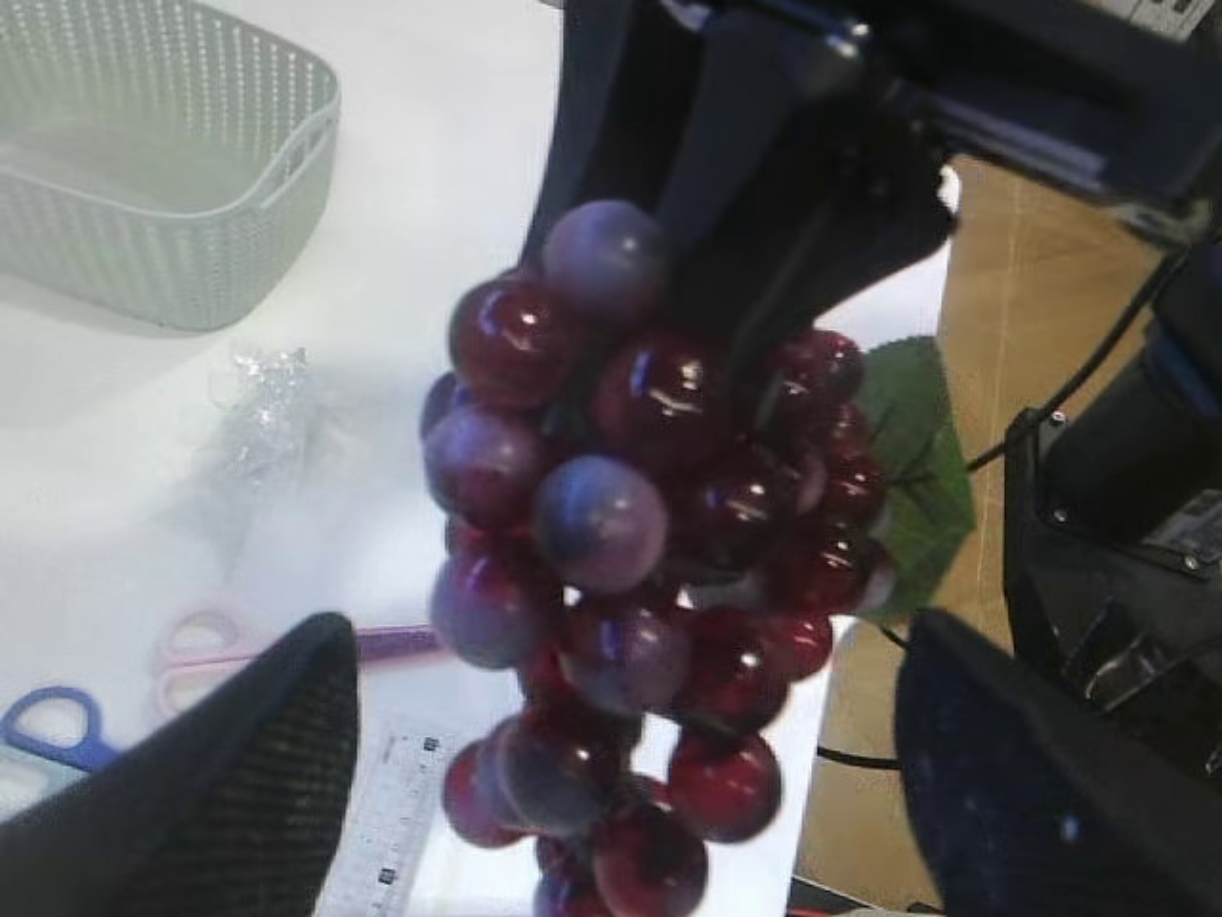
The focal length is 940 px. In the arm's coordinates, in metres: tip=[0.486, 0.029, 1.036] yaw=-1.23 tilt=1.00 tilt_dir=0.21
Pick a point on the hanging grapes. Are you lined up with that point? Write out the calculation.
Hanging grapes: at (611, 537)
Spot straight below the gripper: (623, 685)
Offset right in the picture: about -0.005 m
Offset up in the picture: about 0.011 m
Picture right, in the arm's axes = (cos(yaw), sin(yaw)) = (cos(-1.23), sin(-1.23)) = (0.334, -0.942)
Picture up, in the arm's axes = (-sin(yaw), cos(yaw)) = (0.942, 0.334)
Move = offset right * picture right + offset up * picture up = -0.005 * (0.334, -0.942) + 0.011 * (0.942, 0.334) = (0.009, 0.008) m
Target = tip + move = (0.486, 0.029) + (0.009, 0.008) = (0.495, 0.037) m
Distance to move = sqrt(0.009^2 + 0.008^2) = 0.012 m
Lined up (within 0.02 m)? 0.012 < 0.02, so yes
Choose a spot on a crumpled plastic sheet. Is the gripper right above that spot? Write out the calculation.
Crumpled plastic sheet: at (270, 392)
Spot straight below the gripper: (623, 685)
Offset right in the picture: about -0.118 m
Offset up in the picture: about 0.239 m
Picture right, in the arm's axes = (cos(yaw), sin(yaw)) = (cos(-1.23), sin(-1.23)) = (0.334, -0.942)
Picture up, in the arm's axes = (-sin(yaw), cos(yaw)) = (0.942, 0.334)
Move = offset right * picture right + offset up * picture up = -0.118 * (0.334, -0.942) + 0.239 * (0.942, 0.334) = (0.186, 0.191) m
Target = tip + move = (0.486, 0.029) + (0.186, 0.191) = (0.672, 0.220) m
Distance to move = sqrt(0.186^2 + 0.191^2) = 0.267 m
Lined up (within 0.02 m)? 0.267 >= 0.02, so no
